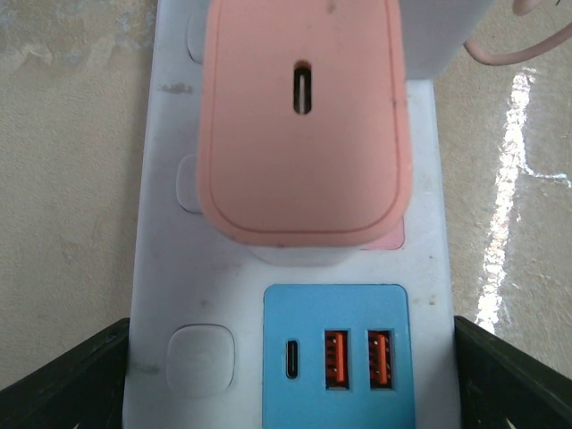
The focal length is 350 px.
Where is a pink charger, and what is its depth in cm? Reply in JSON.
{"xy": [305, 165], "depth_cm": 4.4}
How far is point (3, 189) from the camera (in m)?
0.146
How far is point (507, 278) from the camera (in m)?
0.126
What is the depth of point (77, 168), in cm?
14.5
